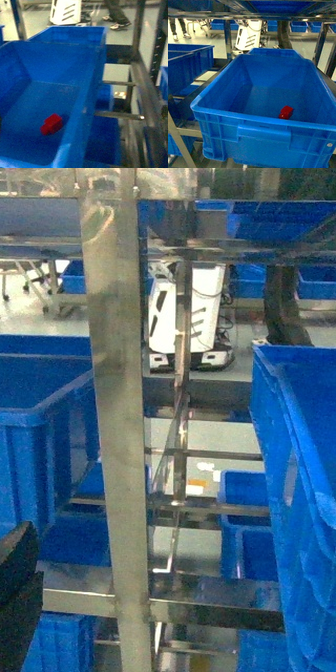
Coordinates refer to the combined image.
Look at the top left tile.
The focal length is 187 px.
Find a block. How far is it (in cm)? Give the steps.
Position in the image: (51, 124)
Endpoints: (42, 134), (60, 116)
Size in the image = √((60 - 42)² + (134 - 116)²) = 25 px
Actual size ≈ 6.4 cm
Distance = focal length · actual size / size in the image = 187 · 6.4 / 25 = 47.9 cm
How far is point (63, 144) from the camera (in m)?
0.253
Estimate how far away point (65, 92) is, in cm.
64.2
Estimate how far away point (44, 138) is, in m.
0.476
